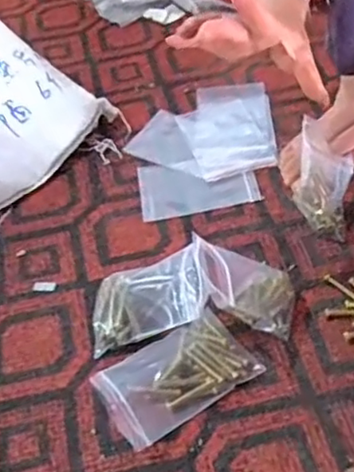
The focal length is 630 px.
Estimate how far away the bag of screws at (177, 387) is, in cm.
63.8
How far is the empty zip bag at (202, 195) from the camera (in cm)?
83.1
